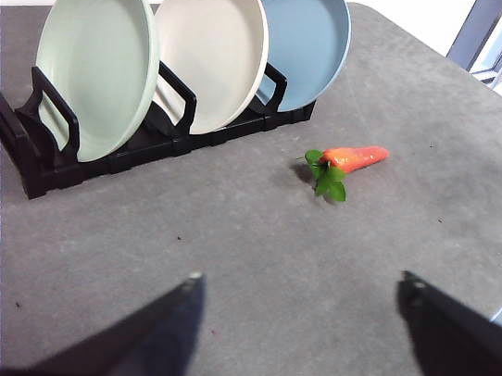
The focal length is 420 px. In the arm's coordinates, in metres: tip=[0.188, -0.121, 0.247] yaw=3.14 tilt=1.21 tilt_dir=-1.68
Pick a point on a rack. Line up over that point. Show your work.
Rack: at (46, 168)
Where the gripper would land: below the image
Error right in the image: about -0.209 m
Error up in the image: about 0.259 m
Image right, in the arm's axes = (cos(yaw), sin(yaw)) = (cos(3.14), sin(3.14)) = (-1.000, 0.002)
Image up, in the arm's axes = (-sin(yaw), cos(yaw)) = (-0.002, -1.000)
Move = error right * image right + error up * image up = -0.209 * (-1.000, 0.002) + 0.259 * (-0.002, -1.000) = (0.208, -0.259) m
Goal = tip + move = (0.188, -0.121) + (0.208, -0.259) = (0.396, -0.380) m
Length of the move = sqrt(0.208^2 + (-0.259)^2) = 0.332 m
Lined up before the move (within 0.02 m)? 0.332 >= 0.02, so no
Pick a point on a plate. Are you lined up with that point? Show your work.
Plate: at (97, 53)
Where the gripper would land: below the image
Error right in the image: about -0.195 m
Error up in the image: about 0.375 m
Image right, in the arm's axes = (cos(yaw), sin(yaw)) = (cos(3.14), sin(3.14)) = (-1.000, 0.002)
Image up, in the arm's axes = (-sin(yaw), cos(yaw)) = (-0.002, -1.000)
Move = error right * image right + error up * image up = -0.195 * (-1.000, 0.002) + 0.375 * (-0.002, -1.000) = (0.194, -0.375) m
Goal = tip + move = (0.188, -0.121) + (0.194, -0.375) = (0.382, -0.496) m
Length of the move = sqrt(0.194^2 + (-0.375)^2) = 0.422 m
Lined up (within 0.02 m)? 0.422 >= 0.02, so no
